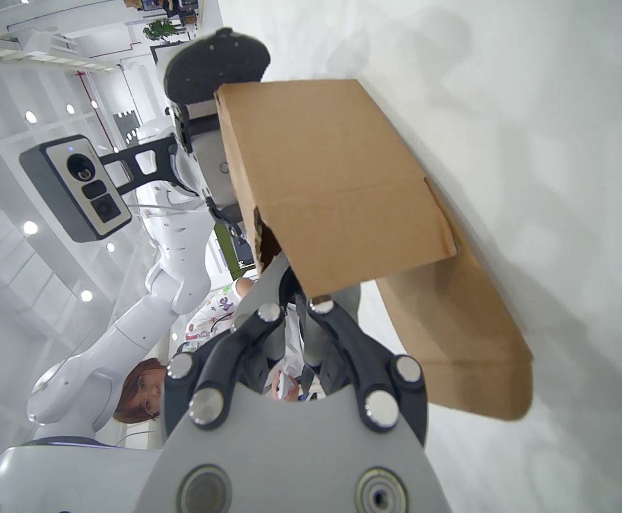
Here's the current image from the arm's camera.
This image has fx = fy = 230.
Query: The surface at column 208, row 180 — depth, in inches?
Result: 7
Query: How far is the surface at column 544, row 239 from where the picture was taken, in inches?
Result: 3
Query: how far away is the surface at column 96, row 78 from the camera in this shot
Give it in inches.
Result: 193
